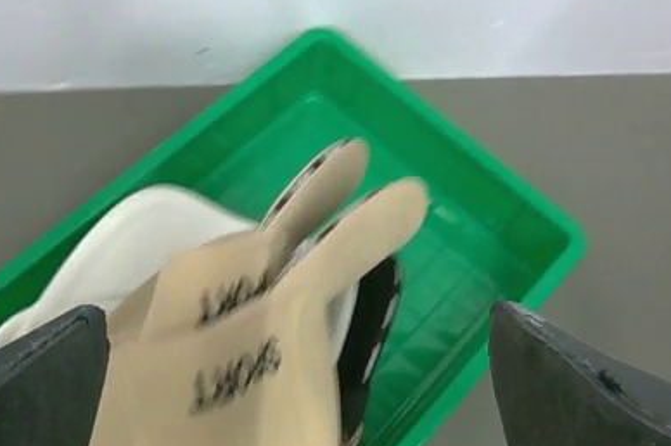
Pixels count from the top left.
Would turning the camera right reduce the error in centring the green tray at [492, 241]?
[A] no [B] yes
[B]
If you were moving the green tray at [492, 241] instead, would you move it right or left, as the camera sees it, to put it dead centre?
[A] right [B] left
[B]
